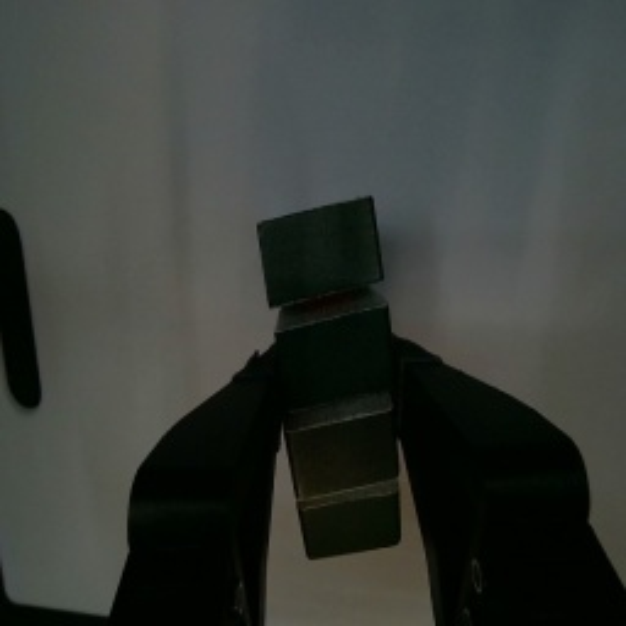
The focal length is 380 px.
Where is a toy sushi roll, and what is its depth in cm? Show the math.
Position in the image: (321, 255)
Endpoints: (262, 265), (377, 240)
Apparent size = √((377 - 262)² + (265 - 240)²) = 118 px
Physical size ≈ 3.5 cm
Distance = focal length × physical size / apparent size = 380 × 3.5 / 118 = 11.3 cm
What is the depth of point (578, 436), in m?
0.186
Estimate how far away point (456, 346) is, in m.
0.183
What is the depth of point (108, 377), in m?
0.212
